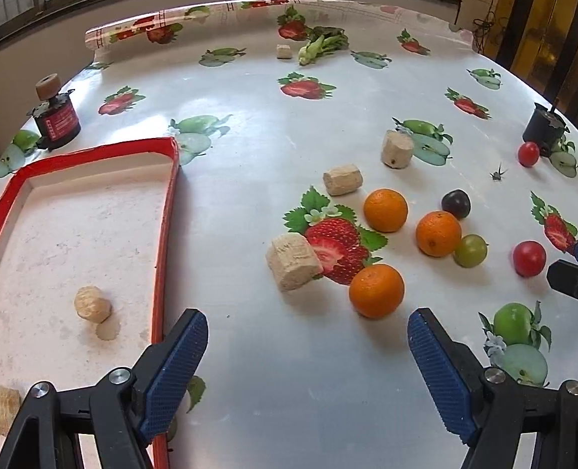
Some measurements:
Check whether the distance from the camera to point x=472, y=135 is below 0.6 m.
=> Yes.
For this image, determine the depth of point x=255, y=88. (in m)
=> Point x=255, y=88 sits about 0.379 m away.
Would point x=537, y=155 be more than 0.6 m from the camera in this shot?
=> No.
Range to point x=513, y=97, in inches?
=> The depth is 17.0 in.
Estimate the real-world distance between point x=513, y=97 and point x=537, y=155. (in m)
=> About 0.242 m, straight-line.
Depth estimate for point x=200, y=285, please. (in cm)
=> The camera is 20.4 cm from point x=200, y=285.
